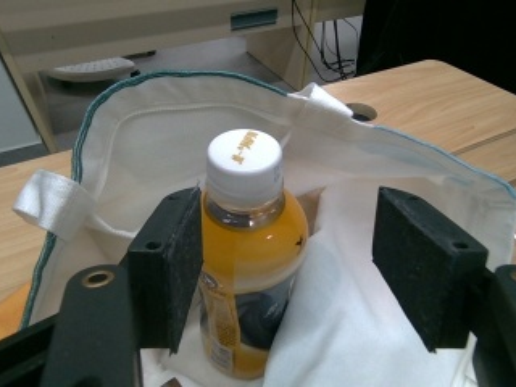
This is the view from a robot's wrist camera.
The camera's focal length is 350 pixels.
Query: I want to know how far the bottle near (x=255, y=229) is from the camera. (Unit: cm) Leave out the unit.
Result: 14
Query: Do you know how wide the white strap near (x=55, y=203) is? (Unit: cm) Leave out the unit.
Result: 2
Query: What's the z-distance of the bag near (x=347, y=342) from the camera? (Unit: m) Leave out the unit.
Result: 0.20
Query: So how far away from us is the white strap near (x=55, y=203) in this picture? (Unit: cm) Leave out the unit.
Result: 14
